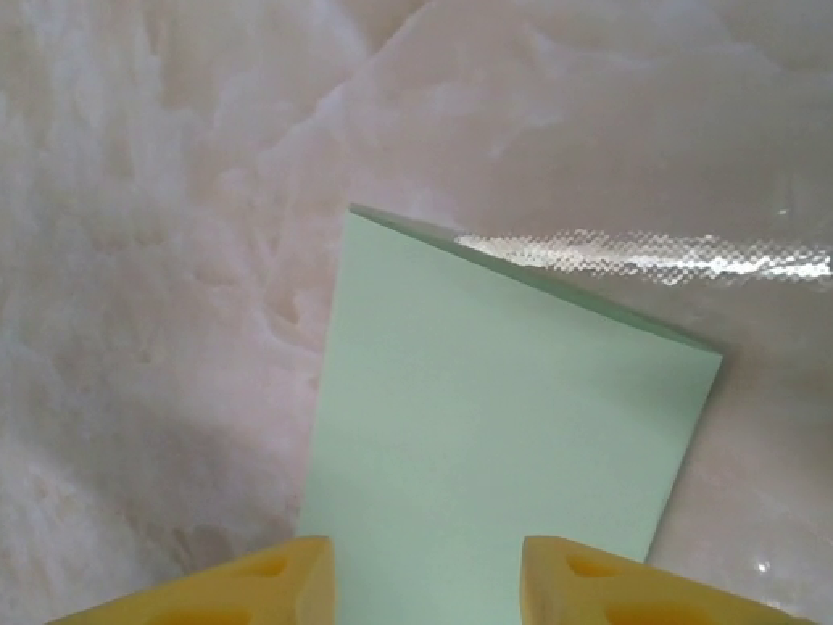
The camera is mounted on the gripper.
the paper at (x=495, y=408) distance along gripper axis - 5.1 cm
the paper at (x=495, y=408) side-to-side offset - 1.5 cm to the right
